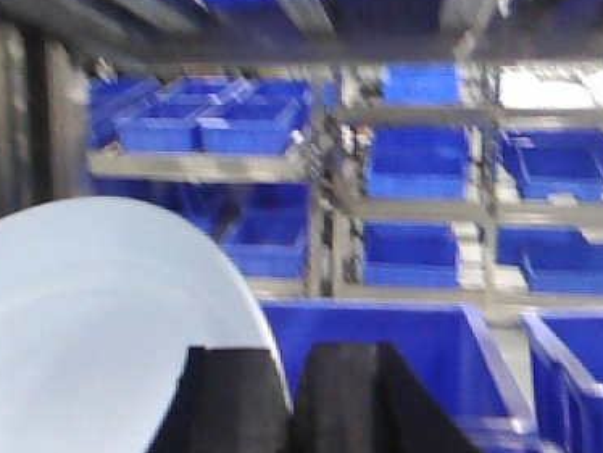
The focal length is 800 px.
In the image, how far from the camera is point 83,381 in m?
0.23

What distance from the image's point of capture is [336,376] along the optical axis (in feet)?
0.34

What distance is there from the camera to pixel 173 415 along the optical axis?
96 mm

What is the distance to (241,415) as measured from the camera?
0.312ft

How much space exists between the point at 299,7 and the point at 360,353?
28.15 inches

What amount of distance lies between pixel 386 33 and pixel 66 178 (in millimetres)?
394

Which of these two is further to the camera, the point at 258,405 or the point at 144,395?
the point at 144,395

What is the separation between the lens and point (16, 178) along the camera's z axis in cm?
76.9

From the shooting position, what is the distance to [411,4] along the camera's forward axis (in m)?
0.90

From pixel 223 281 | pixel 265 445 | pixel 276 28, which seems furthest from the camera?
pixel 276 28

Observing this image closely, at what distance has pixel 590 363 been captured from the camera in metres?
0.94

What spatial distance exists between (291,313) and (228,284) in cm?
83.9

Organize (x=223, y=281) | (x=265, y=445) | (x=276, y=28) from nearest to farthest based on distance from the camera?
(x=265, y=445) → (x=223, y=281) → (x=276, y=28)

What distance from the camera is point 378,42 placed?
0.92 meters

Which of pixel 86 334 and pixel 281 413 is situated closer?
pixel 281 413

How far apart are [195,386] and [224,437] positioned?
0.038 feet

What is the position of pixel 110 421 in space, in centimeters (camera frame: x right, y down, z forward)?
(-5.2, 5.3, 22.1)

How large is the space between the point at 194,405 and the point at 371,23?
861 millimetres

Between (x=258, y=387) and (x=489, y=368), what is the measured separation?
2.495 ft

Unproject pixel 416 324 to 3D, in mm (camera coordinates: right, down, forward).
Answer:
(142, 121, 994)

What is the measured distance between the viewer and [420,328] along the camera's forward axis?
3.254ft

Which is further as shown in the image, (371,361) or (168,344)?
(168,344)

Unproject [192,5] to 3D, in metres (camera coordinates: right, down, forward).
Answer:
(-0.122, -0.249, 0.882)
